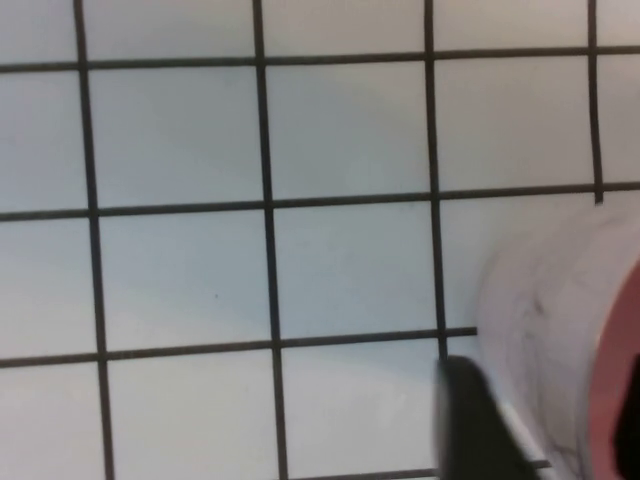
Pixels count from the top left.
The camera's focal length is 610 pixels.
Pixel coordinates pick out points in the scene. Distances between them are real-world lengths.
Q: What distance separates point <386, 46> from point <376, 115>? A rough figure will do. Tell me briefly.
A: I get 0.02 metres.
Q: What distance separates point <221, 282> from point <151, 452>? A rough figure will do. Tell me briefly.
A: I get 0.06 metres.
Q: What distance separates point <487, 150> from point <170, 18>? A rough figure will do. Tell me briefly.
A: I get 0.11 metres.
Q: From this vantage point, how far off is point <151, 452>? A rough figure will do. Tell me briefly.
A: 0.19 metres, roughly.
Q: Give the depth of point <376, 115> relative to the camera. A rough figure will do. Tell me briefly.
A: About 0.20 metres.
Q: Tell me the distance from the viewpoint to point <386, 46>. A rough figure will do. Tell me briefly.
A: About 0.20 metres from the camera.
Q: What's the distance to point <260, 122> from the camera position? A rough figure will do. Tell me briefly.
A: About 0.20 metres.
